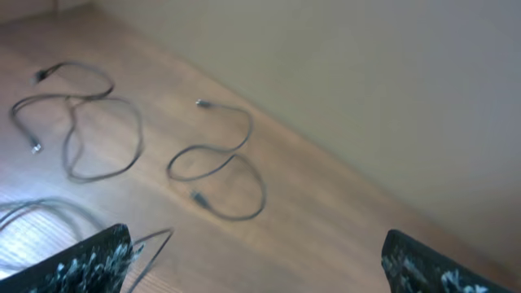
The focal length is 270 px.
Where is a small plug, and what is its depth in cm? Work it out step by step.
Location: (196, 195)
Edge pixels: (192, 191), (208, 207)
Span in the image = √((208 - 192)² + (207 - 191)²) = 23 px
True span ≈ 4.4 cm
Depth = focal length × true span / span in the image = 270 × 4.4 / 23 = 51.7 cm
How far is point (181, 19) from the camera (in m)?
0.677
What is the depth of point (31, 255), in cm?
33.8
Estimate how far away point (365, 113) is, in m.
0.690
